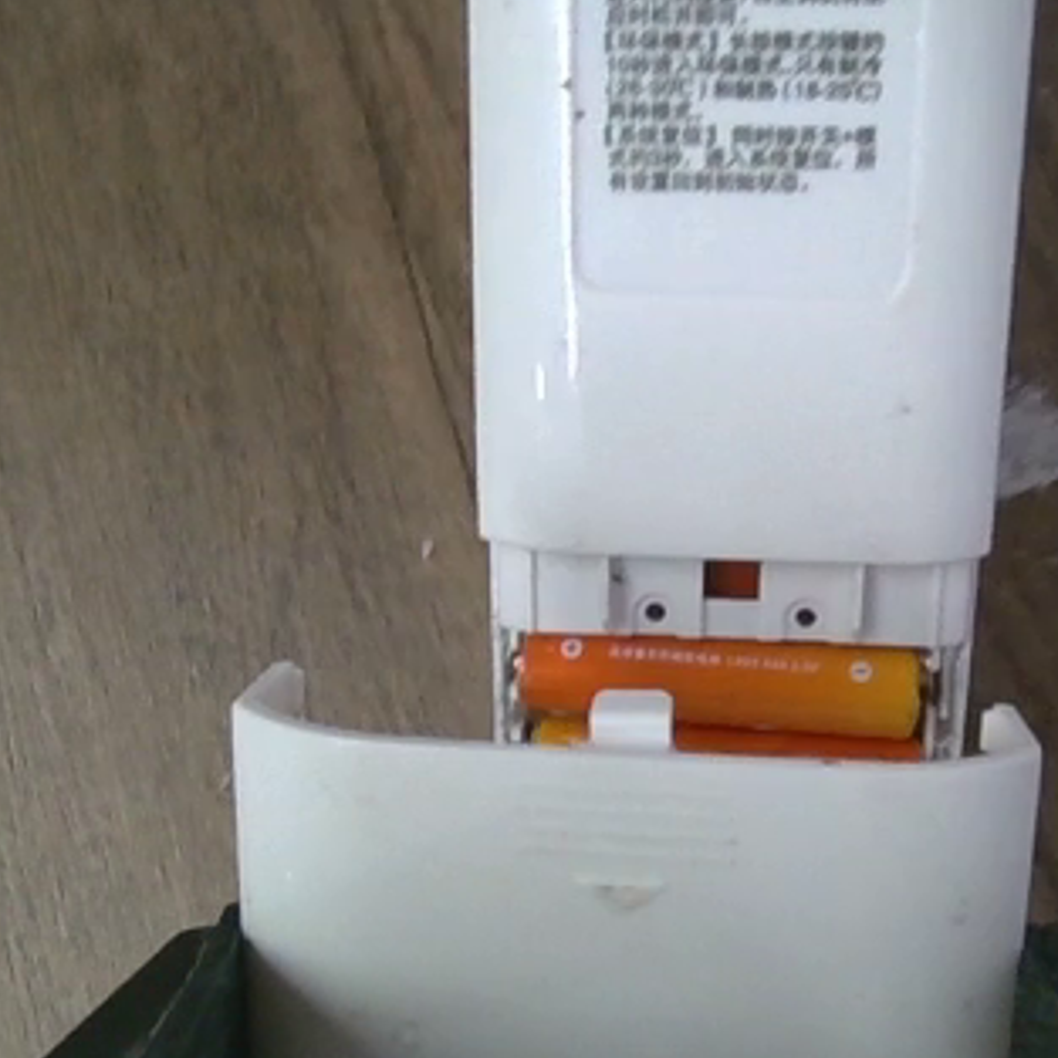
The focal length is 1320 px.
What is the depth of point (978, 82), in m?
0.120
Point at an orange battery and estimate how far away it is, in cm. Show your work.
Location: (725, 684)
Opposite edges: (517, 671), (919, 696)
Apparent size = √((919 − 517)² + (696 − 671)²) = 403 px
Physical size ≈ 4.2 cm
Distance from the camera = focal length × physical size ÷ apparent size = 1320 × 4.2 ÷ 403 = 13.8 cm
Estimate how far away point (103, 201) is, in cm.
20.6
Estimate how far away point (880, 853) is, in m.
0.081
